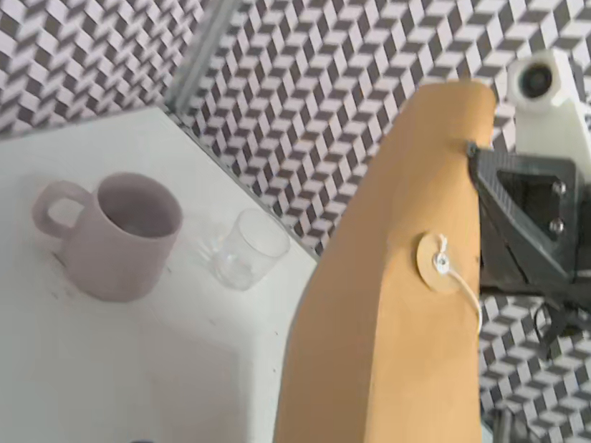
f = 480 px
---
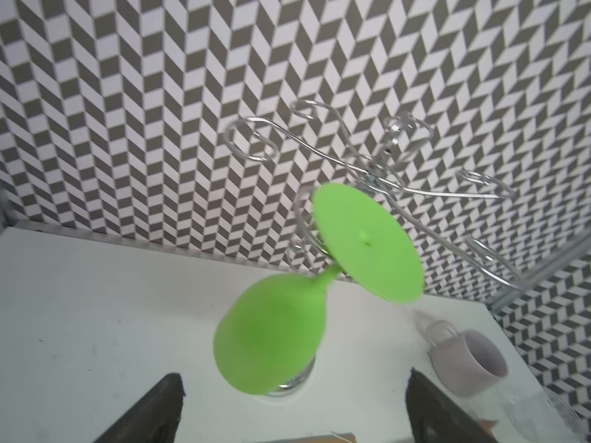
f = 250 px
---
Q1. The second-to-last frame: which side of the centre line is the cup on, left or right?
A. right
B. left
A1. B.

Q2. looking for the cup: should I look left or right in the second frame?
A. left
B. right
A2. B.

